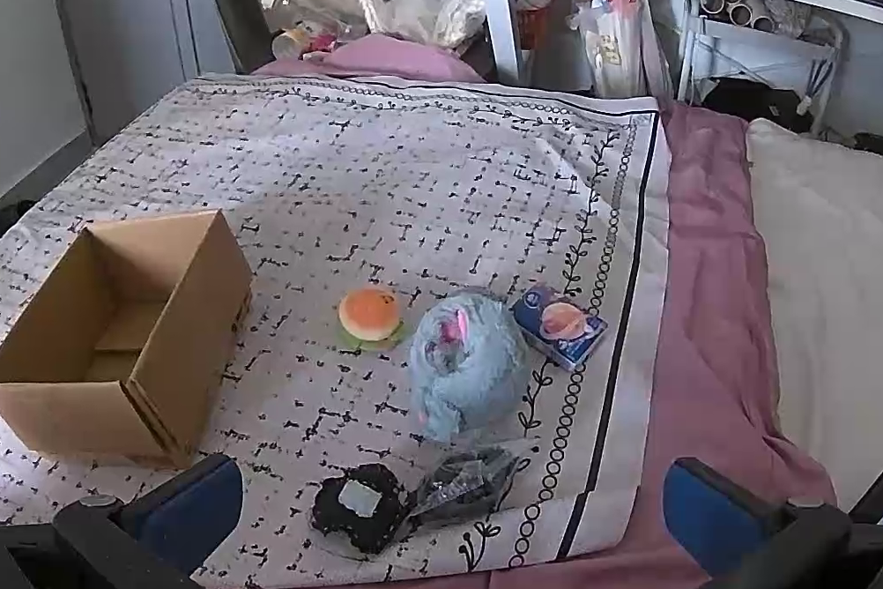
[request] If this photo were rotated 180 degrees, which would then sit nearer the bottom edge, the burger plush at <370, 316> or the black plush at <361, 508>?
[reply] the burger plush
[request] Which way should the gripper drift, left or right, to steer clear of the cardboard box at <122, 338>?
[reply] right
